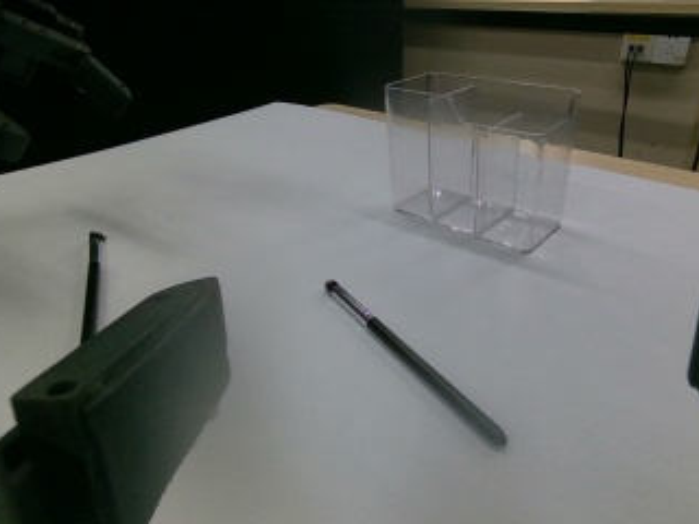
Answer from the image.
the organizer at pixel 481,129_width: 13 cm
the pen at pixel 470,413 or the organizer at pixel 481,129 in front: the pen
